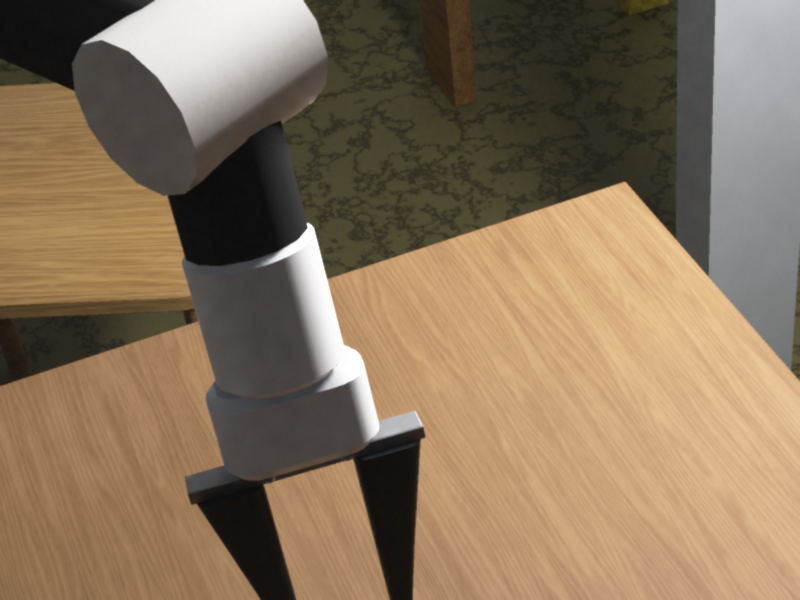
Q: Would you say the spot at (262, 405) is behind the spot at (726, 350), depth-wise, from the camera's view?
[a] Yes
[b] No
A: b
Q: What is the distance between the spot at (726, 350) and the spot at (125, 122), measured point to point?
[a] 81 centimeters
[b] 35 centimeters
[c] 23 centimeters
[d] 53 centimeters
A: d
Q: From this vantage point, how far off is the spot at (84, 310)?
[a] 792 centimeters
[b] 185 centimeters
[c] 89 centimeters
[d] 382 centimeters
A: b
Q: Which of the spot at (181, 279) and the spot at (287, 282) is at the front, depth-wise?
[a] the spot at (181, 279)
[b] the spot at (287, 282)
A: b
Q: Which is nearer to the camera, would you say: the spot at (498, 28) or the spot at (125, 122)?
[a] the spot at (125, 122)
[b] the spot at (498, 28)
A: a
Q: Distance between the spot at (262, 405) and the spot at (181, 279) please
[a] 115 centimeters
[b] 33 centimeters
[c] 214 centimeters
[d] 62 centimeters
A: a
